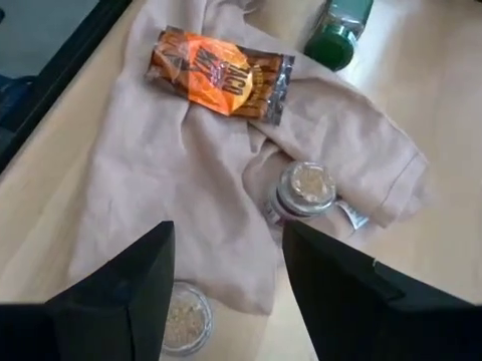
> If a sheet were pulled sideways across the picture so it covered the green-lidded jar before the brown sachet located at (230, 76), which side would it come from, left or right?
Right
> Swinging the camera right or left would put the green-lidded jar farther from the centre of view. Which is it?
Left
